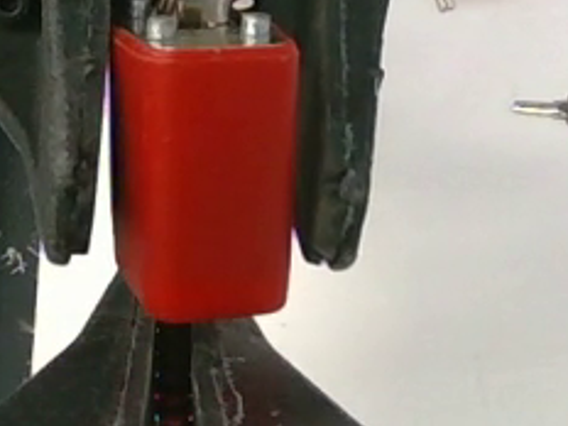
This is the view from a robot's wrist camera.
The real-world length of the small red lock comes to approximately 3 centimeters.
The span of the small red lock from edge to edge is 2 centimeters.
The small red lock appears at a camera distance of 10 centimeters.
